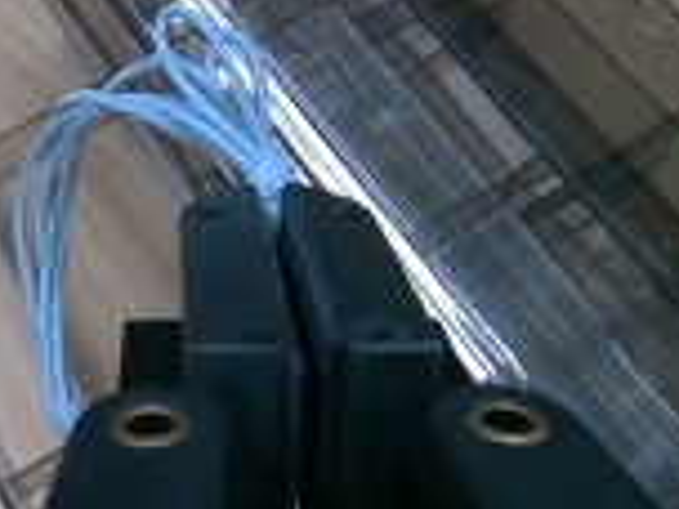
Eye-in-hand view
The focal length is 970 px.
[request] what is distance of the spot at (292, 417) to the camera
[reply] ~8.0 cm
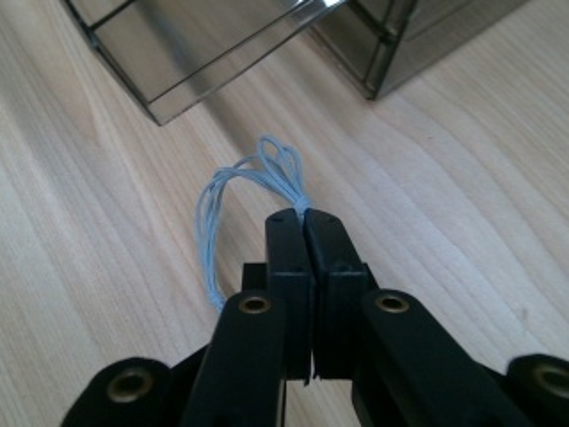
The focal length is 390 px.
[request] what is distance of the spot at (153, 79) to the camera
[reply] ~8.0 cm
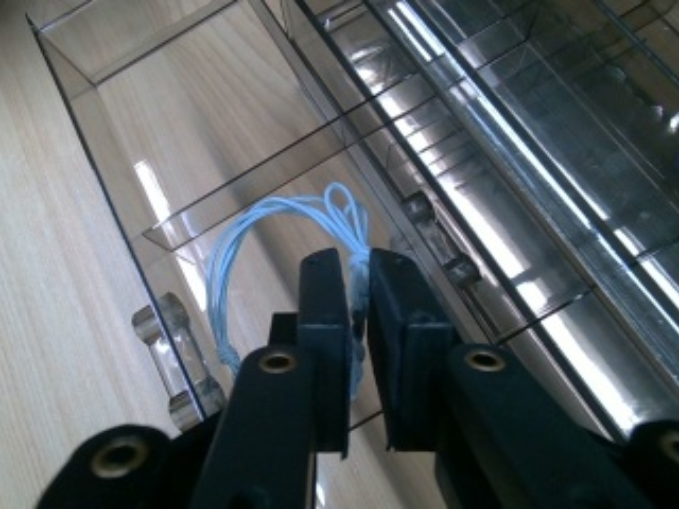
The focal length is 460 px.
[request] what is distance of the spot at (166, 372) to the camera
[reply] ~19.7 cm
